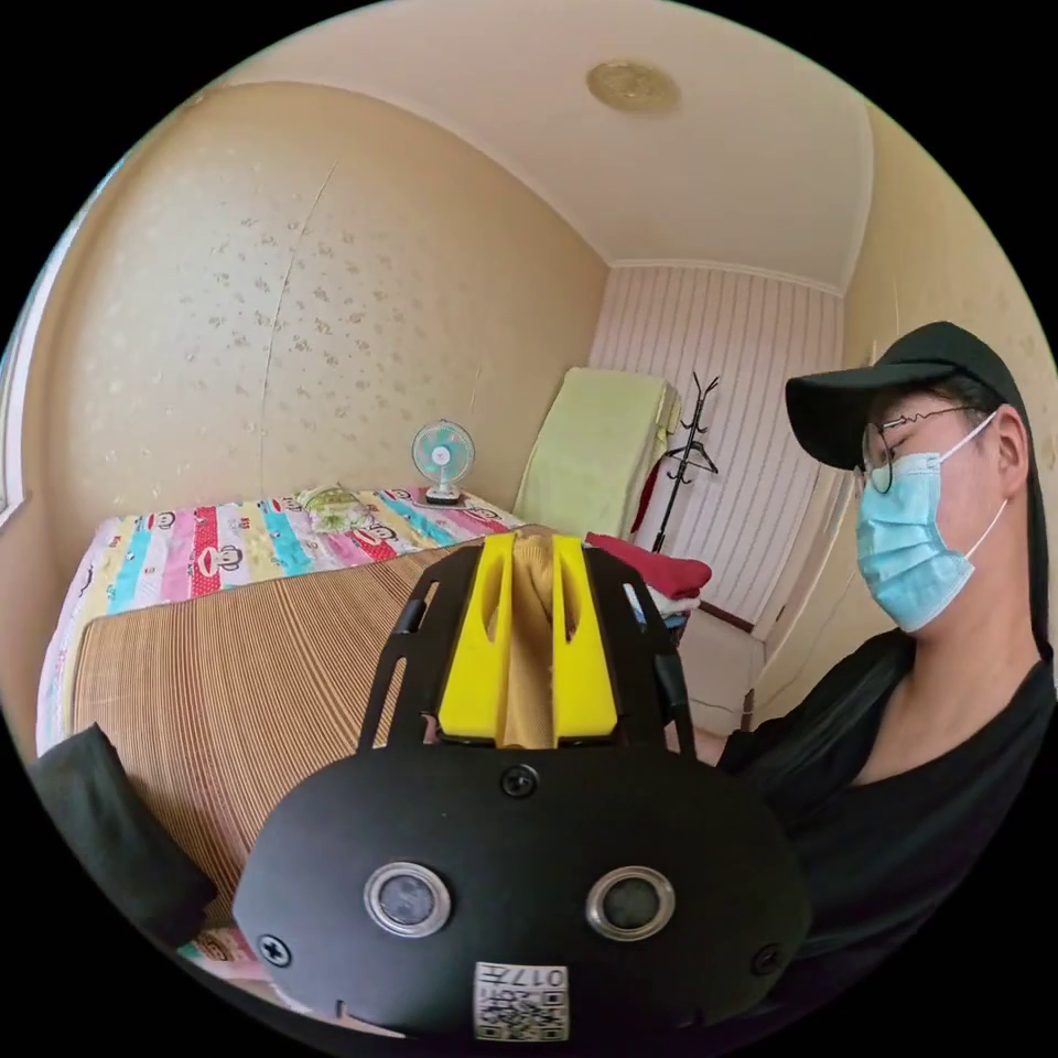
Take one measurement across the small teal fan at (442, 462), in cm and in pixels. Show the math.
True size: about 31.4 cm
Endpoints: (412, 452), (468, 471)
Size in pixels = sqrt((468 - 412)^2 + (471 - 452)^2) = 59 px
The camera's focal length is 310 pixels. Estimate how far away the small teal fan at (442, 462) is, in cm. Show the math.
Distance = focal length * true size / size in pixels = 310 * 31.4 / 59 = 165.0 cm
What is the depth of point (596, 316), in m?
2.256
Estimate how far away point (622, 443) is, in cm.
202.8
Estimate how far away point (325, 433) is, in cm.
124.0
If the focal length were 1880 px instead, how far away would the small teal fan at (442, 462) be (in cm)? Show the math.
Distance = focal length * true size / size in pixels = 1880 * 31.4 / 59 = 1000.5 cm
